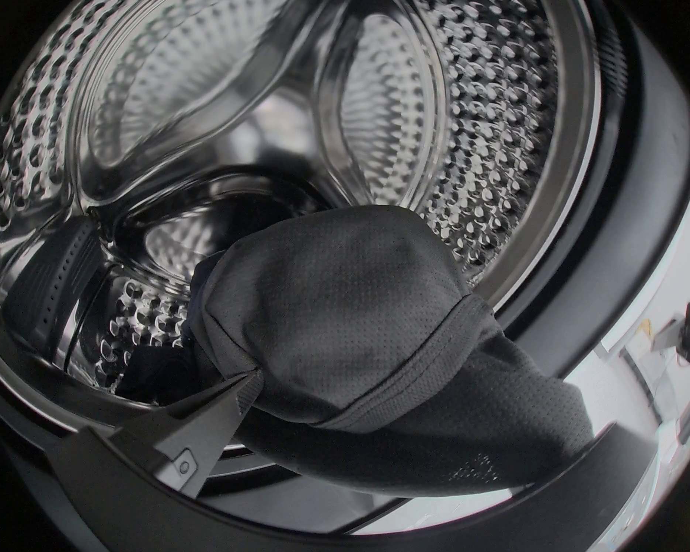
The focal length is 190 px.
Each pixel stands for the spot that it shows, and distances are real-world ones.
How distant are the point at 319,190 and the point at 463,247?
22.4cm

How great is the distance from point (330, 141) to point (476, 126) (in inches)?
8.12

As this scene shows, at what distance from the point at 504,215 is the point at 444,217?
0.099 metres

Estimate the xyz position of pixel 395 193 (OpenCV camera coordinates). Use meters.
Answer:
(0.088, -0.144, 0.313)

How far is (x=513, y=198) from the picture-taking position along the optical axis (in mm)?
182

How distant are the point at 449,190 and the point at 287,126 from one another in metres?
0.251

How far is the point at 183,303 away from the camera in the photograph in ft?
0.739

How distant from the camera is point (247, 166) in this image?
16.8 centimetres

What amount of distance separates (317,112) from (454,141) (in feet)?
0.699

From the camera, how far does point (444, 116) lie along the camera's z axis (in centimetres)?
21.9

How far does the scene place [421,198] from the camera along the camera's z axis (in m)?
0.315

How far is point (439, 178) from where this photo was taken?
0.277 metres

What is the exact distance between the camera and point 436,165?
0.273 m

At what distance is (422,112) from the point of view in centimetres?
23.8

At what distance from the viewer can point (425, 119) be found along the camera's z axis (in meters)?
0.244

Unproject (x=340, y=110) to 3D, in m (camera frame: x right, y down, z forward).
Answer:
(-0.006, -0.176, 0.164)

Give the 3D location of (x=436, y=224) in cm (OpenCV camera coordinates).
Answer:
(15.6, -8.8, 30.1)
